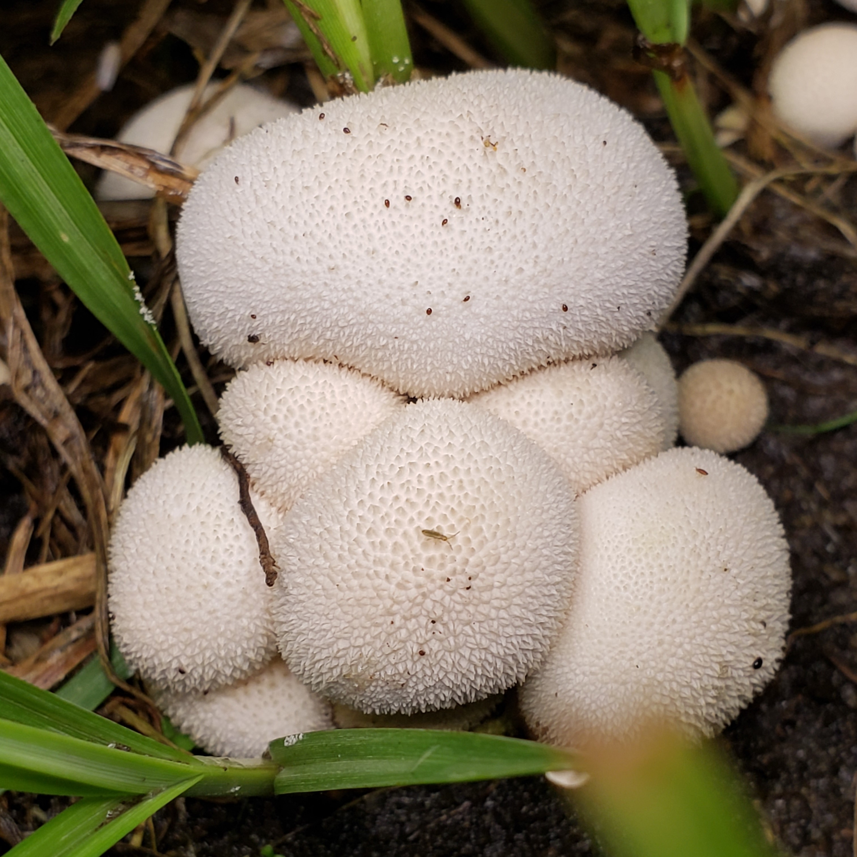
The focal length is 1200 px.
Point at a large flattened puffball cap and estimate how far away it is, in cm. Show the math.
Pixel: (434, 234)
Opposite edges: (181, 258), (681, 210)
Size in the image = √((681 - 181)² + (258 - 210)²) = 502 px
Physical size ≈ 5.0 cm
Depth = focal length × physical size / size in the image = 1200 × 5.0 / 502 = 12.0 cm
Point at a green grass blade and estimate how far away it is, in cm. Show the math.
Pixel: (405, 757)
Opposite edges: (274, 760), (570, 755)
Size in the image = √((570 - 274)² + (760 - 755)²) = 296 px
Physical size ≈ 2.7 cm
Depth = focal length × physical size / size in the image = 1200 × 2.7 / 296 = 10.9 cm
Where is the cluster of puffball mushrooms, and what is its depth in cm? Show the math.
Pixel: (448, 435)
Opposite edges: (417, 86), (469, 723)
Size in the image = √((469 - 417)² + (723 - 86)²) = 639 px
Physical size ≈ 6.4 cm
Depth = focal length × physical size / size in the image = 1200 × 6.4 / 639 = 12.0 cm
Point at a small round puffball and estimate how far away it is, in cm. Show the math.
Pixel: (425, 564)
Opposite edges: (312, 687), (536, 445)
Size in the image = √((536 - 312)² + (687 - 445)²) = 330 px
Physical size ≈ 3.1 cm
Depth = focal length × physical size / size in the image = 1200 × 3.1 / 330 = 11.3 cm
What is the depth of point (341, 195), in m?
0.117
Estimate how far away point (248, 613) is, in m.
0.121
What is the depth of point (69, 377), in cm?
14.2
